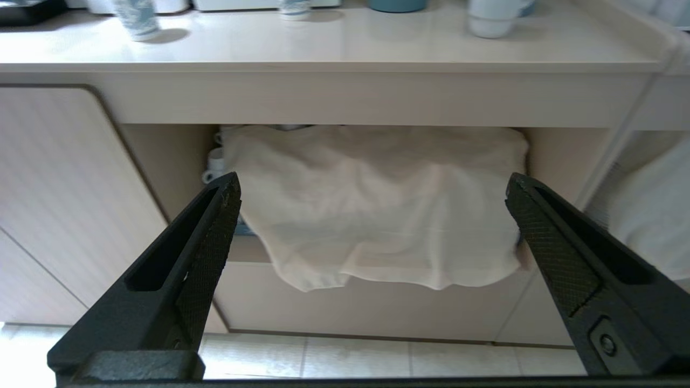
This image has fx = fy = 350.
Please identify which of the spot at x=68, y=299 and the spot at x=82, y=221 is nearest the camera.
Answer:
spot at x=82, y=221
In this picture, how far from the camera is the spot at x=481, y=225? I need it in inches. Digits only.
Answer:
31.5
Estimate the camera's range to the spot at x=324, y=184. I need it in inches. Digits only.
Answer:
31.8
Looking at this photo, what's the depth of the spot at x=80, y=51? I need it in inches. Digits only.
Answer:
21.9
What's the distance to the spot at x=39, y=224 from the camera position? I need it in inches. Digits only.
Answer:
30.8
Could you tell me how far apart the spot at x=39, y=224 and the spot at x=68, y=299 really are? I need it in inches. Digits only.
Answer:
14.2
